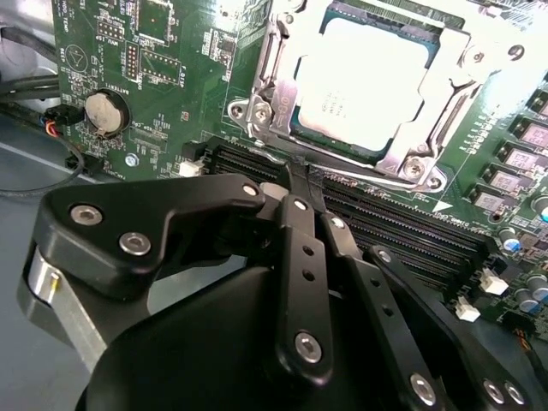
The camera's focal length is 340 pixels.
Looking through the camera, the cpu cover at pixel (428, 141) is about 0.14 meters away.
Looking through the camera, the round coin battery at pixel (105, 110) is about 0.17 meters away.
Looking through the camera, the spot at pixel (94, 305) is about 0.07 meters away.
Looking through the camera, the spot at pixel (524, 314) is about 0.17 meters away.
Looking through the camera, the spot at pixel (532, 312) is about 0.17 meters away.
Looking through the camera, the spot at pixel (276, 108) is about 0.14 meters away.
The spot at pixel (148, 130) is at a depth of 0.17 meters.
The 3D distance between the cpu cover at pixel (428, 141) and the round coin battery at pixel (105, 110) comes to 0.15 meters.
